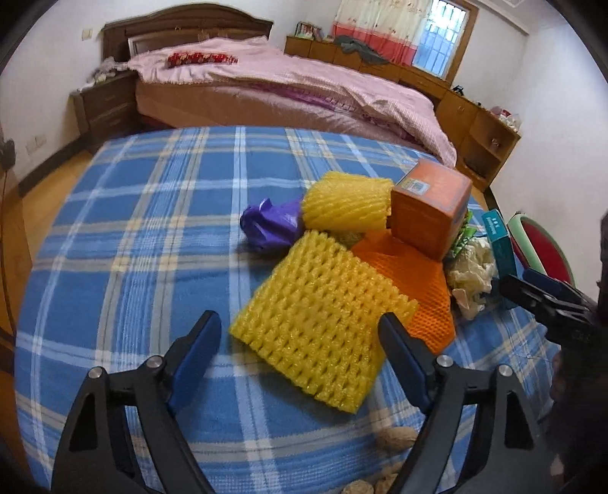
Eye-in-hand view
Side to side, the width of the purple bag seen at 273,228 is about 38 millimeters.
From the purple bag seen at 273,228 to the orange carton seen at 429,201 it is 94 millimeters.
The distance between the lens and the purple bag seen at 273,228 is 140 millimeters.
